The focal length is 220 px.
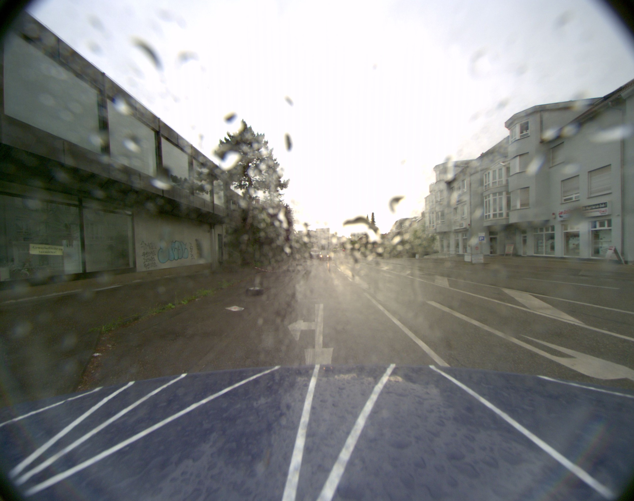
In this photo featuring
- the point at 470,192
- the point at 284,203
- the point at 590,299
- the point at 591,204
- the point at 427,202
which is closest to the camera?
the point at 590,299

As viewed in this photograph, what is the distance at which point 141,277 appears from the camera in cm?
1032

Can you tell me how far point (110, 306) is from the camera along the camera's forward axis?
20.8 ft

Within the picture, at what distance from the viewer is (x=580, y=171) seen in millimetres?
15084

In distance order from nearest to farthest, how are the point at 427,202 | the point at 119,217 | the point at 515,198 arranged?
1. the point at 119,217
2. the point at 515,198
3. the point at 427,202

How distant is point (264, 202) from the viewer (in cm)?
3335

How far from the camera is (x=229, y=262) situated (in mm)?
16827

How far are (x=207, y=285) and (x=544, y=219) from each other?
24.6 m

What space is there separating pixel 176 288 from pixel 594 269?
2126cm

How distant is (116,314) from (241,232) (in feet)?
53.5

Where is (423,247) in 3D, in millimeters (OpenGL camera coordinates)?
(18587, 966, -39396)

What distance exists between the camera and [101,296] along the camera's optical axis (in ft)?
24.7

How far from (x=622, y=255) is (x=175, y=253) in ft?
83.6

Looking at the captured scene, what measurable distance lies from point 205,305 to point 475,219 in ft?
86.1

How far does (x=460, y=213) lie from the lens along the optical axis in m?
26.5

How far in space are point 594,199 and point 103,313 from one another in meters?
25.1

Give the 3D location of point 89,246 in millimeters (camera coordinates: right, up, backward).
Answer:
(-9942, 290, -9681)

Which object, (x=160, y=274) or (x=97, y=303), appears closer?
(x=97, y=303)

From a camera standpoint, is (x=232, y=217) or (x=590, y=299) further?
(x=232, y=217)

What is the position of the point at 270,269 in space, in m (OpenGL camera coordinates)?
(-4.16, -1.41, -19.24)

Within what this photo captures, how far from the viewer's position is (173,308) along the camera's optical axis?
6234 mm

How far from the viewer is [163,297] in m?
7.63

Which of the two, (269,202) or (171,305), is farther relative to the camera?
(269,202)
